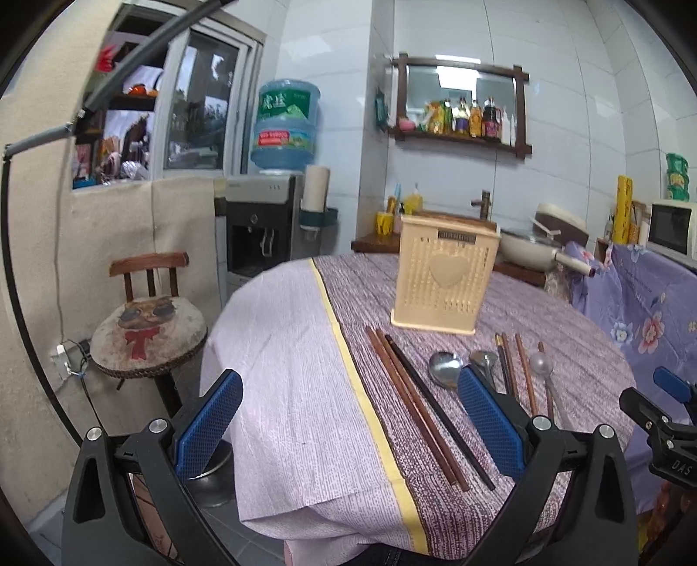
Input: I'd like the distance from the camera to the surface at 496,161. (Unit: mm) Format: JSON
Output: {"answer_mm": 1117}
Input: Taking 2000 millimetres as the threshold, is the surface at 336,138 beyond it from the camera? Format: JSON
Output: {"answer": false}
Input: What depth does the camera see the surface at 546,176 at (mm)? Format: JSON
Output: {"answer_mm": 1027}
